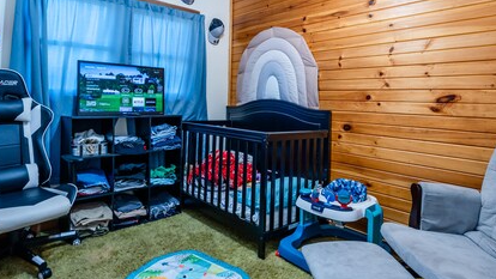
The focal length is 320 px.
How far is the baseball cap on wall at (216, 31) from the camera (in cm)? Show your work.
Edges: (220, 19), (210, 44)
Actual size ≈ 31.2 cm
Size in the image = √((220 - 210)² + (44 - 19)²) = 27 px
Distance from the camera = focal length · actual size / size in the image = 320 · 31.2 / 27 = 369.8 cm
